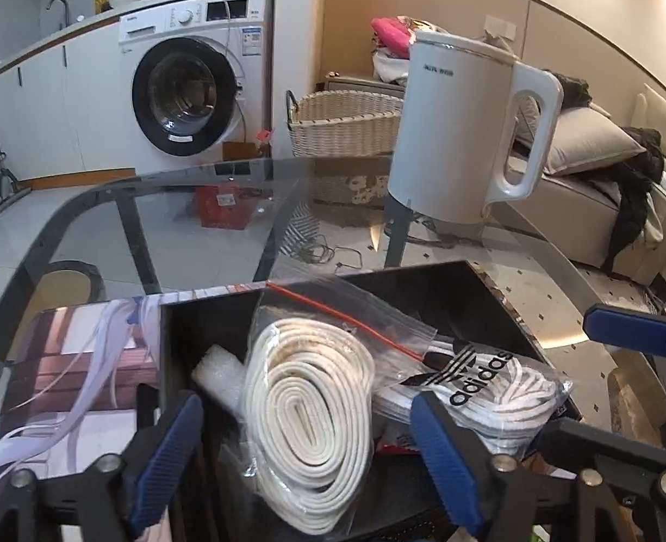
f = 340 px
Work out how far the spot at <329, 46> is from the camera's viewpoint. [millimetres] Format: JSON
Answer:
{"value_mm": 1393}
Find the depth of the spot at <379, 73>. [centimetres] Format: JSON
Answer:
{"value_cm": 125.8}
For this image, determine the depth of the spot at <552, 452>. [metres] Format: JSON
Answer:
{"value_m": 0.080}
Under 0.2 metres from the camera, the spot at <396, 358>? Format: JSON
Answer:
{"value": true}
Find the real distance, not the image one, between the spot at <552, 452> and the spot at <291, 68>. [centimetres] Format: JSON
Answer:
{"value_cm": 128.3}
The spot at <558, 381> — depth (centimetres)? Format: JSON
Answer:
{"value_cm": 12.3}
